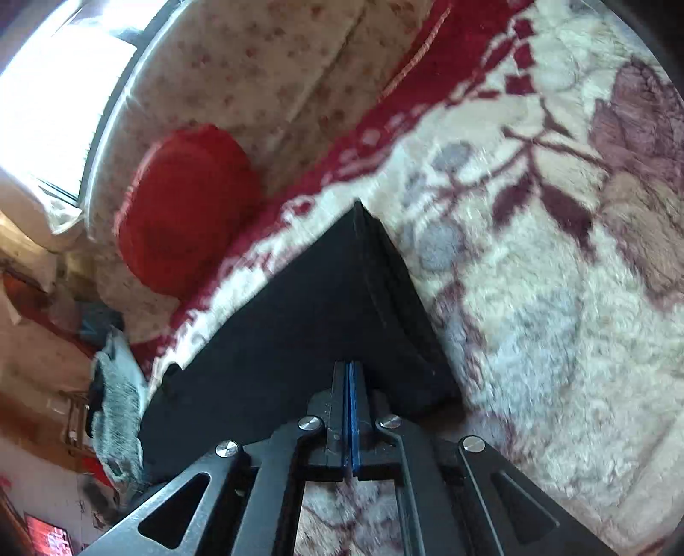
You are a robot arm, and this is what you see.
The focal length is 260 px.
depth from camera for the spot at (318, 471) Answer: 6.5 centimeters.
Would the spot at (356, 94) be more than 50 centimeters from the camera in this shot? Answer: No.
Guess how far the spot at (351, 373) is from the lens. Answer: 11.2 centimeters.
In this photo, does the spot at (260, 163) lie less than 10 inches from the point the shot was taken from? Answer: No.
